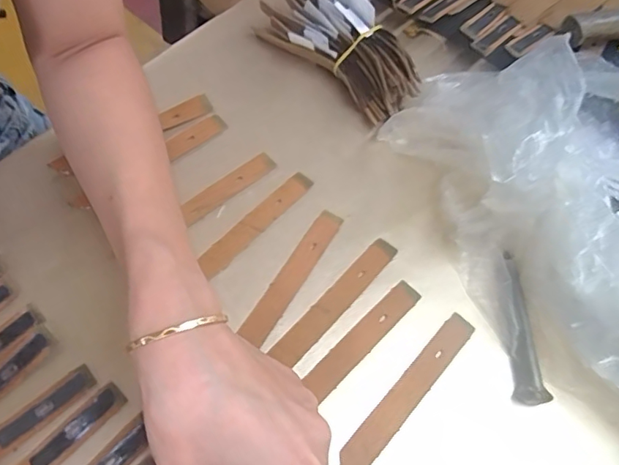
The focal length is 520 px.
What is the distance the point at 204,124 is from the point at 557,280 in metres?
0.26

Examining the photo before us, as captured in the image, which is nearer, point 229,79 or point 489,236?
point 489,236

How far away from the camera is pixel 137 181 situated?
266mm

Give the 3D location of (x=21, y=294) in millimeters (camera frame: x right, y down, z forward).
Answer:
(-178, 38, 304)

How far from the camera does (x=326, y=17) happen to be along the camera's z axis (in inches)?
15.74

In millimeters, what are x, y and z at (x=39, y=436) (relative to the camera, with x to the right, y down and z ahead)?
(-147, 111, 271)

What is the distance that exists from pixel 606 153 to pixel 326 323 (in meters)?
0.24

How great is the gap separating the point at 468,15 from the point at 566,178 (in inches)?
7.51

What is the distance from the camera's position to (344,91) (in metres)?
0.42

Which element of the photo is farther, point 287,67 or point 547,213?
point 287,67

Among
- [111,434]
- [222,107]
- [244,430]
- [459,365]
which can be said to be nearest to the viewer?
[244,430]

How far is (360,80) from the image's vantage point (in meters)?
0.41

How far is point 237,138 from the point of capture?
0.38 metres

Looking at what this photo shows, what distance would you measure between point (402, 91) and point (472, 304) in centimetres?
16.6

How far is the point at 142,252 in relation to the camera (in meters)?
0.24

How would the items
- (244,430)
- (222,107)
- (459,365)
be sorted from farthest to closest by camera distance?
(222,107) → (459,365) → (244,430)

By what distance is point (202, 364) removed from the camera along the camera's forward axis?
21.8 cm

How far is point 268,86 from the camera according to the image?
416 millimetres

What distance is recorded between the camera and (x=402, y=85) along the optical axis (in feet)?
1.31

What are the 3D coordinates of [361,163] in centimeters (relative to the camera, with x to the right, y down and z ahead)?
(3.7, -5.1, 38.6)

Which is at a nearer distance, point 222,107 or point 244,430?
point 244,430

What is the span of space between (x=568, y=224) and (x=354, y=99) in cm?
17.7

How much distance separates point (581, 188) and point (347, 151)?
0.497 ft
